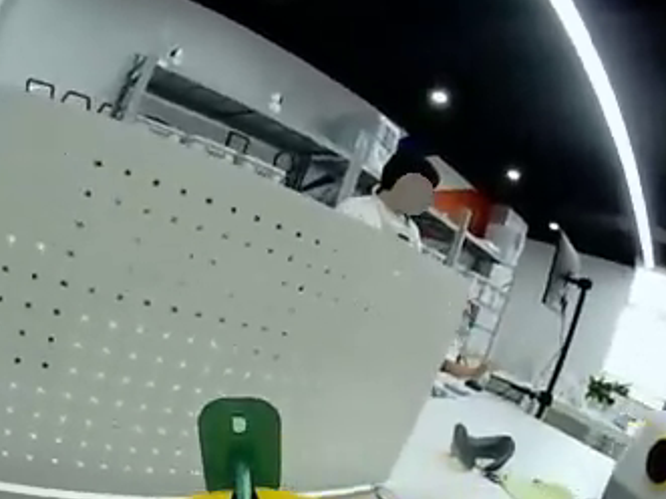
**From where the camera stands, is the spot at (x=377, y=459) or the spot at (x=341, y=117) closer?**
The spot at (x=377, y=459).

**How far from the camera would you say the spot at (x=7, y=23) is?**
1.78 metres.

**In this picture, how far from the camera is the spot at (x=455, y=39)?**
2.88 metres.

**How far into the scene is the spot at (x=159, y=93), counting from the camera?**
2.43 metres.

